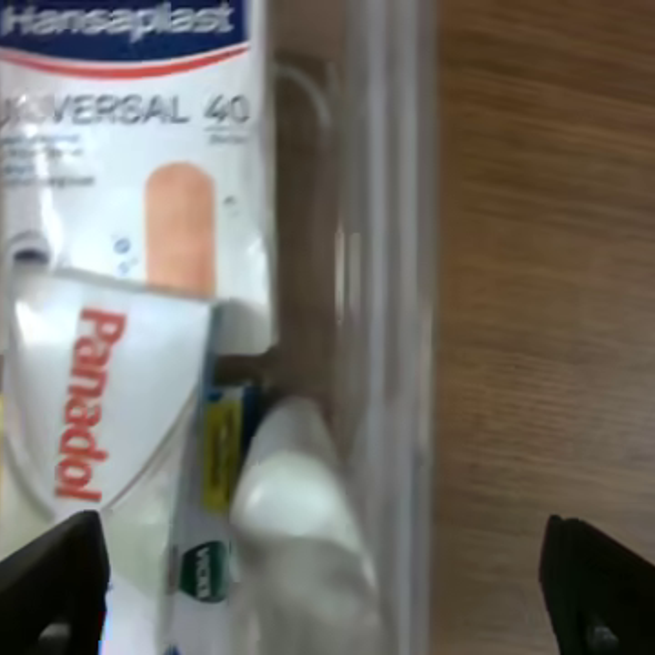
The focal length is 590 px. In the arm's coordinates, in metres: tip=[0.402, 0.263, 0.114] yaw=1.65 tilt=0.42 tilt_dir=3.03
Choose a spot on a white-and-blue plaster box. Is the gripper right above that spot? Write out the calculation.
White-and-blue plaster box: at (137, 148)
Where the gripper would land: (312, 417)
Offset right in the image ≈ -0.051 m
Offset up in the image ≈ 0.082 m
Image right, in the arm's axes = (cos(yaw), sin(yaw)) = (cos(1.65), sin(1.65)) = (-0.079, 0.997)
Image up, in the arm's axes = (-sin(yaw), cos(yaw)) = (-0.997, -0.079)
Move = offset right * image right + offset up * image up = -0.051 * (-0.079, 0.997) + 0.082 * (-0.997, -0.079) = (-0.078, -0.057) m
New position = tip + move = (0.402, 0.263) + (-0.078, -0.057) = (0.324, 0.206) m
Length of the move = sqrt((-0.078)^2 + (-0.057)^2) = 0.097 m
Lined up (within 0.02 m)? 0.097 >= 0.02, so no
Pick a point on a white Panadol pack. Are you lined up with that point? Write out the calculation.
White Panadol pack: at (100, 428)
Where the gripper would land: (312, 417)
Offset right in the image ≈ -0.053 m
Offset up in the image ≈ 0.009 m
Image right, in the arm's axes = (cos(yaw), sin(yaw)) = (cos(1.65), sin(1.65)) = (-0.079, 0.997)
Image up, in the arm's axes = (-sin(yaw), cos(yaw)) = (-0.997, -0.079)
Move = offset right * image right + offset up * image up = -0.053 * (-0.079, 0.997) + 0.009 * (-0.997, -0.079) = (-0.005, -0.054) m
New position = tip + move = (0.402, 0.263) + (-0.005, -0.054) = (0.397, 0.209) m
Length of the move = sqrt((-0.005)^2 + (-0.054)^2) = 0.054 m
Lined up (within 0.02 m)? 0.054 >= 0.02, so no
